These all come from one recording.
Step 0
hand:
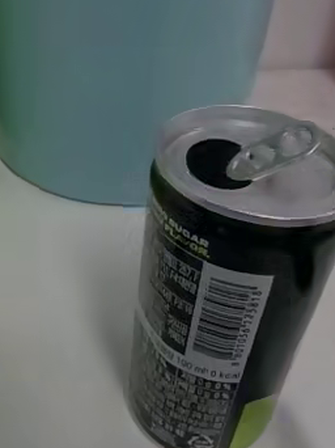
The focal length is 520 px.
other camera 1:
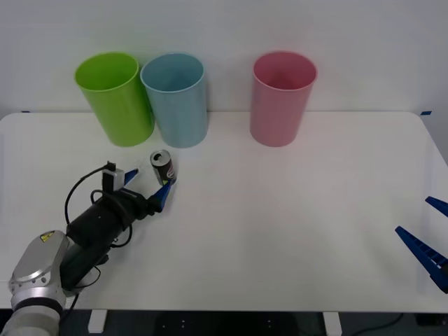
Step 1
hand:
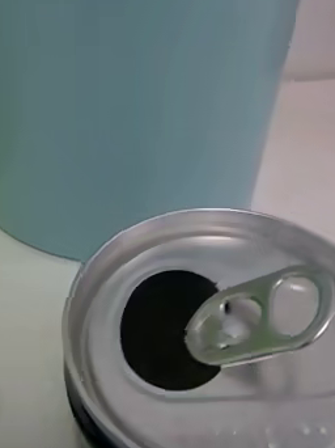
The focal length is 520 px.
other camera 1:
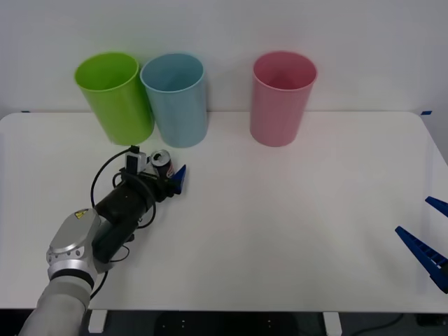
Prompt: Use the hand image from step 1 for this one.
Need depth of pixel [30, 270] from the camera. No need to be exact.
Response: 23 cm

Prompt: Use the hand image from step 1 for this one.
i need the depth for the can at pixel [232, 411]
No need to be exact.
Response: 7 cm

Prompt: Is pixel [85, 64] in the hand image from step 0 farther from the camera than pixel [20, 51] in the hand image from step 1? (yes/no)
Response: yes

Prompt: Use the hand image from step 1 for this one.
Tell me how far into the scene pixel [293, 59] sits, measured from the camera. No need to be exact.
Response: 38 cm

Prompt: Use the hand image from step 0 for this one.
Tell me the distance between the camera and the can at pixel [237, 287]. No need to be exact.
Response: 12 cm

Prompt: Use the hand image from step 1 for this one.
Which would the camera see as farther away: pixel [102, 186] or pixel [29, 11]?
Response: pixel [102, 186]

